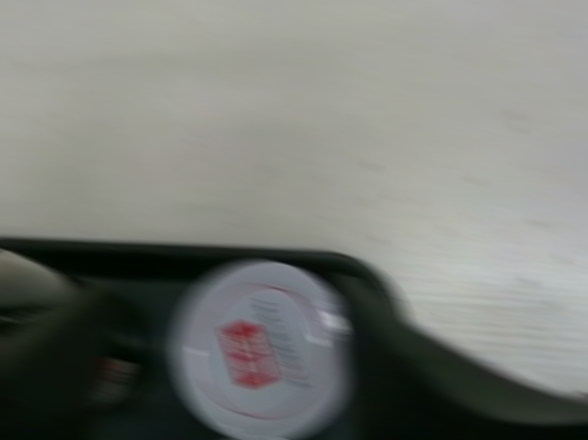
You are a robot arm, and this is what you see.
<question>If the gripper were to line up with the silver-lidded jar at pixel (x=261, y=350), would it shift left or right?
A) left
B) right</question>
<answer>B</answer>
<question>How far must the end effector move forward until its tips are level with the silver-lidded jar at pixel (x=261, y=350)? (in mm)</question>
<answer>12 millimetres</answer>
